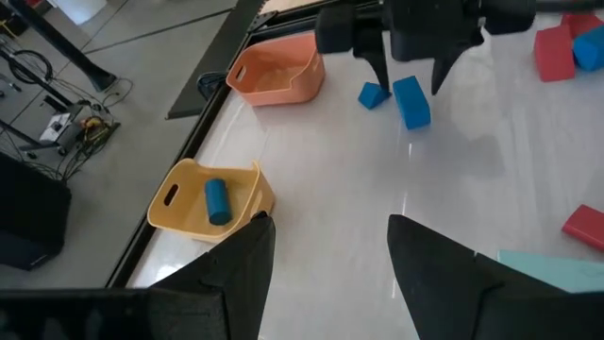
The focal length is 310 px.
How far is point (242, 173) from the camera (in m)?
0.406
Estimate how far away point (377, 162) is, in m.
0.373
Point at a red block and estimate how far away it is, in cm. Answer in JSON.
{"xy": [554, 59], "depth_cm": 33.9}
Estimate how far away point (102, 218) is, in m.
1.974
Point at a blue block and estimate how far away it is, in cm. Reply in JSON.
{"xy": [413, 108], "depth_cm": 36.3}
